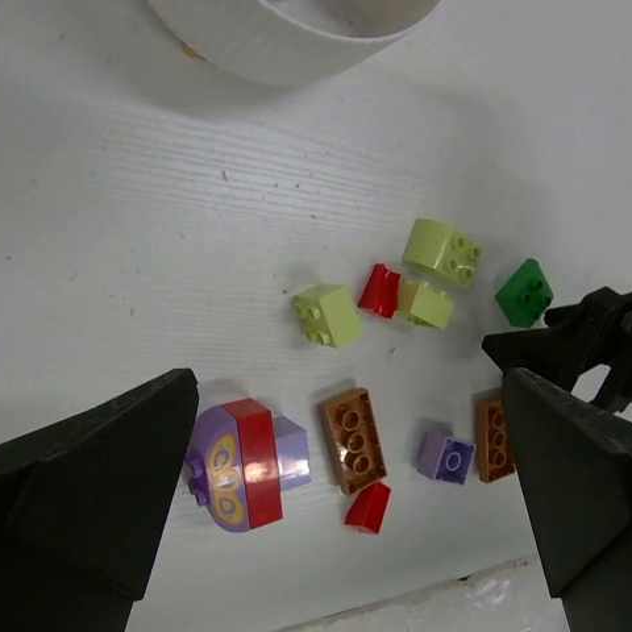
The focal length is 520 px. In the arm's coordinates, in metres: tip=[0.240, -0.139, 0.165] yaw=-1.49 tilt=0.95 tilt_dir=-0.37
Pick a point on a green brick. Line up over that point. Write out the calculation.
Green brick: at (524, 296)
Going straight down, the gripper lands at: (205, 337)
Gap right in the picture ≈ 0.237 m
Gap up in the picture ≈ 0.020 m
Picture right, in the arm's axes = (cos(yaw), sin(yaw)) = (cos(-1.49), sin(-1.49)) = (0.081, -0.997)
Picture up, in the arm's axes = (-sin(yaw), cos(yaw)) = (0.997, 0.081)
Move = gap right × picture right + gap up × picture up = 0.237 × (0.081, -0.997) + 0.020 × (0.997, 0.081) = (0.039, -0.235) m
Target = tip + move = (0.240, -0.139) + (0.039, -0.235) = (0.279, -0.374) m
Length of the move = √(0.039² + (-0.235)²) = 0.238 m
Lined up before moving (within 0.02 m)? 0.238 ≥ 0.02, so no
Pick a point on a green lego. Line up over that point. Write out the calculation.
Green lego: at (439, 250)
Going straight down, the gripper lands at: (205, 337)
Gap right in the picture ≈ 0.150 m
Gap up in the picture ≈ 0.051 m
Picture right, in the arm's axes = (cos(yaw), sin(yaw)) = (cos(-1.49), sin(-1.49)) = (0.081, -0.997)
Picture up, in the arm's axes = (-sin(yaw), cos(yaw)) = (0.997, 0.081)
Move = gap right × picture right + gap up × picture up = 0.150 × (0.081, -0.997) + 0.051 × (0.997, 0.081) = (0.063, -0.145) m
Target = tip + move = (0.240, -0.139) + (0.063, -0.145) = (0.303, -0.284) m
Length of the move = √(0.063² + (-0.145)²) = 0.158 m
Lined up before moving (within 0.02 m)? 0.158 ≥ 0.02, so no
